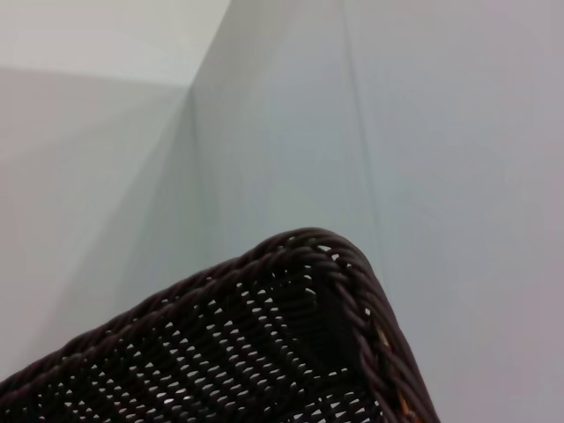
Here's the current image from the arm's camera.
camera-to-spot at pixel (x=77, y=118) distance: 1033 mm.
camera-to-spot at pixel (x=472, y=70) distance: 531 mm.
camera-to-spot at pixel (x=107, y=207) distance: 1037 mm.
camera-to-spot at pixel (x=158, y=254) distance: 1067 mm.
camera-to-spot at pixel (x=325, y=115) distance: 750 mm.
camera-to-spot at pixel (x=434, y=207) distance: 561 mm.
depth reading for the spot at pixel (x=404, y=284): 592 mm.
